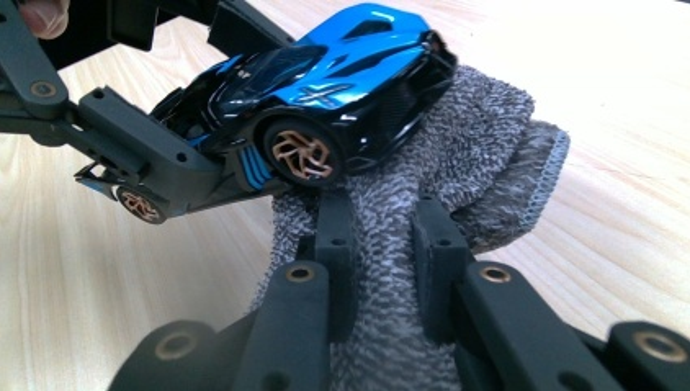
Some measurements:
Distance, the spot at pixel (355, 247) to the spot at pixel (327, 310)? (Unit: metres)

0.03 m.

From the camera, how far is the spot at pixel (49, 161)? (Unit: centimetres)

31 cm.

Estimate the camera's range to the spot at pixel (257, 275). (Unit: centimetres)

20 cm.

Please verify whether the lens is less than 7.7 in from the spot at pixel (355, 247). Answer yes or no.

Yes.

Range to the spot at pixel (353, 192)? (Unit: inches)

4 in.

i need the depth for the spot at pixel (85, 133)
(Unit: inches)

4 in.

